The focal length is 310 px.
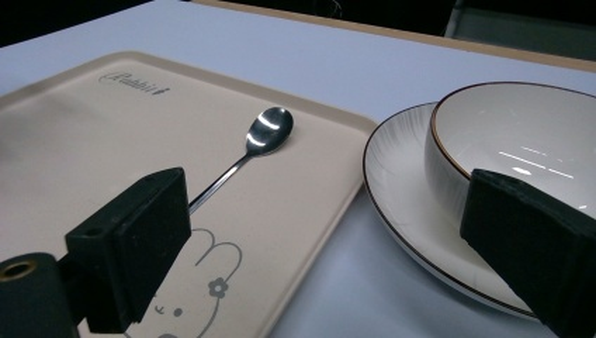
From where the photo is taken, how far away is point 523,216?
70 mm

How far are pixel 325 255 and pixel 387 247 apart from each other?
4.4cm

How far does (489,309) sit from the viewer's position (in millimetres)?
187

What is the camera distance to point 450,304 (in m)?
0.188

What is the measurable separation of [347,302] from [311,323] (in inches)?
1.02

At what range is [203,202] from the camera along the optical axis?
23.0cm

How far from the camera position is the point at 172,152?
26.5 cm

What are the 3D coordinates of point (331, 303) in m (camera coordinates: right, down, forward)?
(0.021, 0.083, 0.188)

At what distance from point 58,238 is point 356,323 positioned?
209 millimetres

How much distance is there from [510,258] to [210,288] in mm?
167

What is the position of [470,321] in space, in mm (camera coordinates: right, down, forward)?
(104, 92, 182)

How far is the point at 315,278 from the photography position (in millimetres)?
197

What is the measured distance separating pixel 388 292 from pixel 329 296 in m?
0.038

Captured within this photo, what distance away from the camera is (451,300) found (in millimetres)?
190

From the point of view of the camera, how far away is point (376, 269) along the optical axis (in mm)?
202

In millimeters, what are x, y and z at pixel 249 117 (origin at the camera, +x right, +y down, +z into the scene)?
(-47, -49, 297)

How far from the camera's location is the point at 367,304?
0.188 meters
